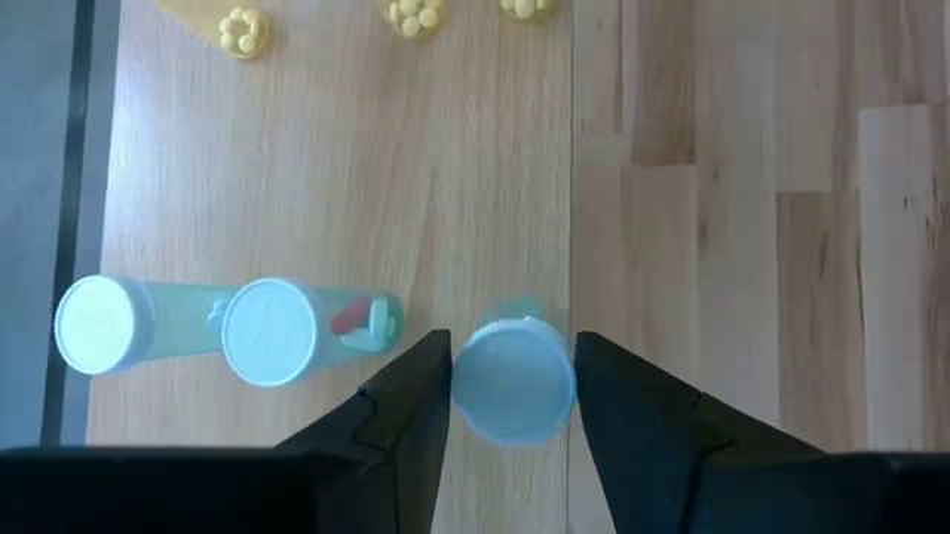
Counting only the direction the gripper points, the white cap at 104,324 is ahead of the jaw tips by 0.7 inches.
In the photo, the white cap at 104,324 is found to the left of the gripper.
